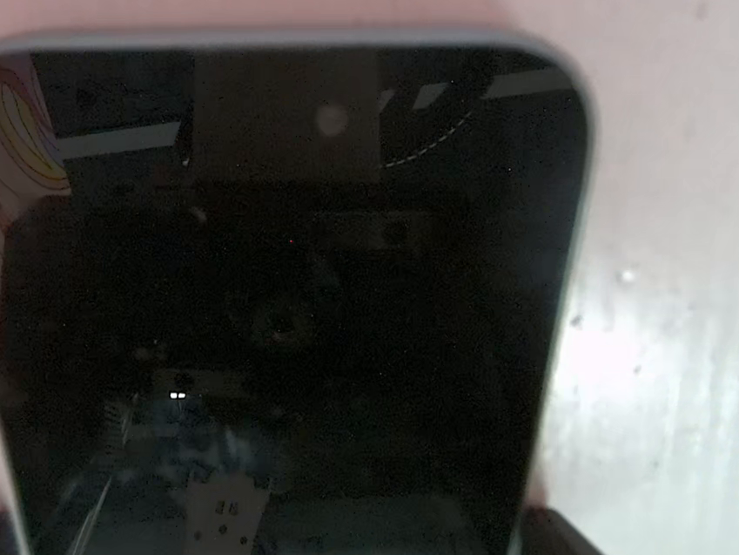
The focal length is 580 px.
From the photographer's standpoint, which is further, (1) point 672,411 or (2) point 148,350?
(1) point 672,411

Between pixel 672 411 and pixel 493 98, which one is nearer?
pixel 493 98

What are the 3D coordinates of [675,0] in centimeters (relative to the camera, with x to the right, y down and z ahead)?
(3.3, -2.9, 6.9)

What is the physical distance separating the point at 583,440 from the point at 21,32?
93 millimetres

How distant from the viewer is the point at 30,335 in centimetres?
7.0

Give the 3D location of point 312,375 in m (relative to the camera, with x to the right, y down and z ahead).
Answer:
(-0.008, 0.012, 0.077)

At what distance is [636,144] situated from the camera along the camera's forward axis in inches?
3.01

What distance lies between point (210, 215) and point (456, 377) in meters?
0.038

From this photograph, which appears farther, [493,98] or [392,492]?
[392,492]

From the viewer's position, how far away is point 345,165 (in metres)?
0.067

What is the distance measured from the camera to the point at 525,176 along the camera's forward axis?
0.072 metres

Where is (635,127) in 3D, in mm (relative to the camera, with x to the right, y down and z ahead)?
(31, -17, 75)

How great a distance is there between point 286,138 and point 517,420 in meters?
0.049

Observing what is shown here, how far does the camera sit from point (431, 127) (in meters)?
0.067

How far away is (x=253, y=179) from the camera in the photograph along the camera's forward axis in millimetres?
66

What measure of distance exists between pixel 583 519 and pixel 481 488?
2.3cm

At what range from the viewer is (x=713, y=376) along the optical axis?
95 mm

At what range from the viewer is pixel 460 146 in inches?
2.70

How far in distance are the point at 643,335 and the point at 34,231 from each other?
0.268 ft

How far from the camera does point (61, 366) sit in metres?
0.072
